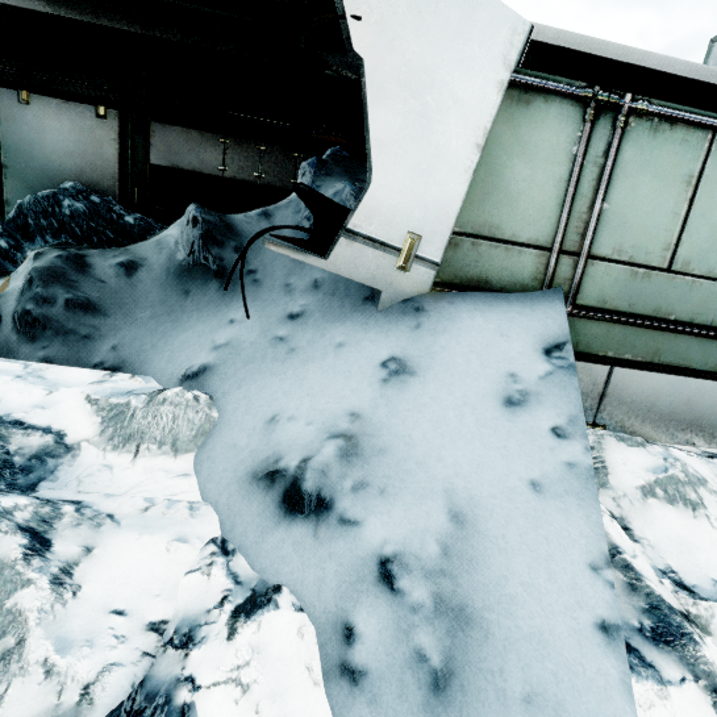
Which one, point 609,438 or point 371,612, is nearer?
point 371,612

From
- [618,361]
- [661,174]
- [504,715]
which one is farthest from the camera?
[618,361]

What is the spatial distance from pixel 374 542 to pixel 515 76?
9.68 ft

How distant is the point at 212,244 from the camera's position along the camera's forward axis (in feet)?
13.0

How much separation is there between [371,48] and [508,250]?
60.8 inches

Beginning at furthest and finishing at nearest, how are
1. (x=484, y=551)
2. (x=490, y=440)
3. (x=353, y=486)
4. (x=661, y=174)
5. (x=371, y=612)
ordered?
1. (x=661, y=174)
2. (x=490, y=440)
3. (x=353, y=486)
4. (x=484, y=551)
5. (x=371, y=612)

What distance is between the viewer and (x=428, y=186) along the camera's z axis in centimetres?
282

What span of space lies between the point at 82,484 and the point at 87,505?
222 mm

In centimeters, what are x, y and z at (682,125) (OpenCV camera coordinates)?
(226, -162, 285)

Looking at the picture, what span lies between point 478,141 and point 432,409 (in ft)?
6.11

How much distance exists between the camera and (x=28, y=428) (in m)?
2.34

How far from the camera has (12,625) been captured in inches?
57.5

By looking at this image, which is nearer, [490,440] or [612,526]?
[490,440]

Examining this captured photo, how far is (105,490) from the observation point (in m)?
2.19

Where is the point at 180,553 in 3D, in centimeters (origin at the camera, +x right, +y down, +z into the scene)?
(-77, 86, 188)

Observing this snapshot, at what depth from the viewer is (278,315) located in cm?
329

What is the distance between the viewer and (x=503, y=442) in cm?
205

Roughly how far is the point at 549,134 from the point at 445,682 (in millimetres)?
3143

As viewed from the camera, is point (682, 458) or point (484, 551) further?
point (682, 458)

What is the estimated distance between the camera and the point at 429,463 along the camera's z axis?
2.01 meters

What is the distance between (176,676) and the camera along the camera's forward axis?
1415 millimetres

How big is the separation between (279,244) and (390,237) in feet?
2.42

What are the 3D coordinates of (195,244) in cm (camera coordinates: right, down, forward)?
(-151, -106, 400)
